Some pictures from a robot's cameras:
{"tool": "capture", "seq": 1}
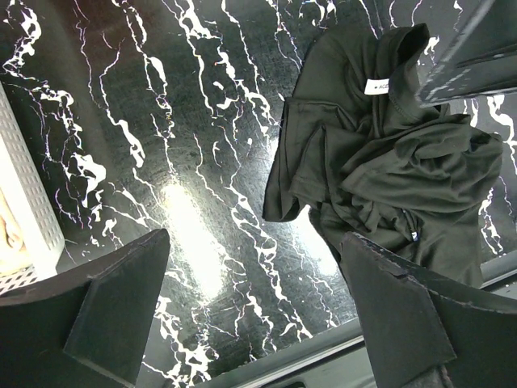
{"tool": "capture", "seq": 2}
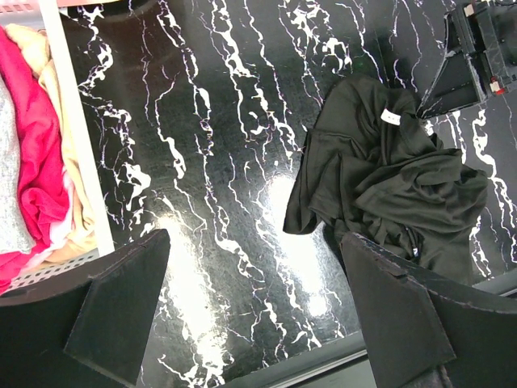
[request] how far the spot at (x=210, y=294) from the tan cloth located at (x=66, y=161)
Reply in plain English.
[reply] The tan cloth located at (x=66, y=161) lies at a distance from the spot at (x=210, y=294) of about 23.1 centimeters.
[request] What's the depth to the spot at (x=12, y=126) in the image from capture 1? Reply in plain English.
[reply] Measured from the camera, the spot at (x=12, y=126) in the image from capture 1 is 29.6 centimeters away.
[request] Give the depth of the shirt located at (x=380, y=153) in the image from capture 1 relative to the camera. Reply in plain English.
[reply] The range from the camera to the shirt located at (x=380, y=153) in the image from capture 1 is 30.9 centimeters.
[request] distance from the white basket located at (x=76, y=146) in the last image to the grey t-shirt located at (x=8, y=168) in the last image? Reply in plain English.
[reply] In the real scene, the white basket located at (x=76, y=146) in the last image and the grey t-shirt located at (x=8, y=168) in the last image are separated by 5.3 centimeters, point to point.
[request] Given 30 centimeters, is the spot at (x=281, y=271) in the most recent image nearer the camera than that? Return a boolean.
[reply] False
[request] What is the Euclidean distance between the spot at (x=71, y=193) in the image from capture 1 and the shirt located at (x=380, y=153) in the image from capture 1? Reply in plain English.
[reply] In the real scene, the spot at (x=71, y=193) in the image from capture 1 and the shirt located at (x=380, y=153) in the image from capture 1 are separated by 32.6 centimeters, point to point.
